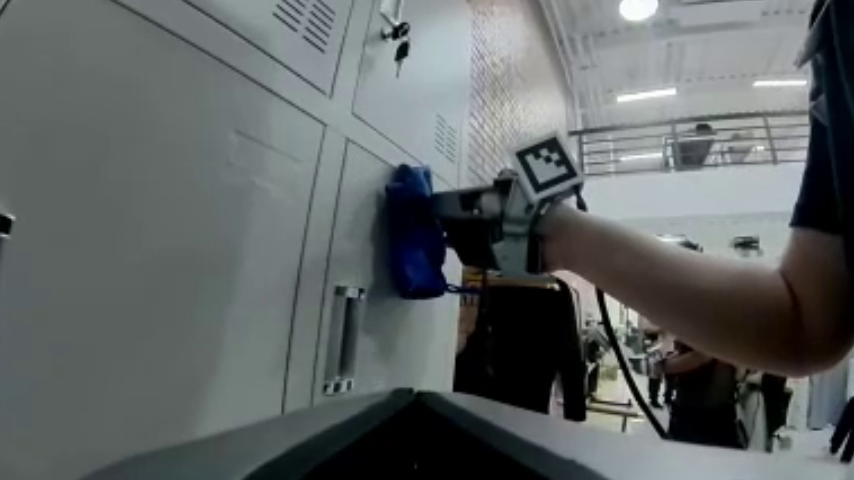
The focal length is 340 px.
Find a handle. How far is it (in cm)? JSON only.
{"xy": [341, 341], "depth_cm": 31.8}
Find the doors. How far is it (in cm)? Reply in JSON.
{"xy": [122, 246], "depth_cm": 16.9}
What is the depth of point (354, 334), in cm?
33.3
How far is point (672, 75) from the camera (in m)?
4.106
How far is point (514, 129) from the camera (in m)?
2.662
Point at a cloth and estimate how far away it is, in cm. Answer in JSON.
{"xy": [408, 237], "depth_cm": 38.8}
